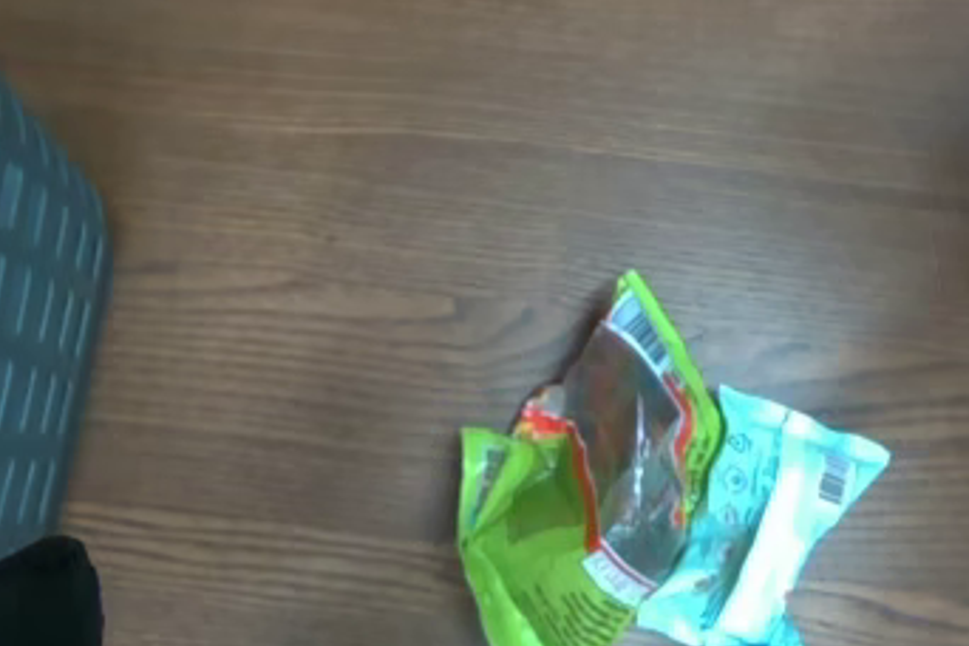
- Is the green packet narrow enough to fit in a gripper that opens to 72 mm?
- no
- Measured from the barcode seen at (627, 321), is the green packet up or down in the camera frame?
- down
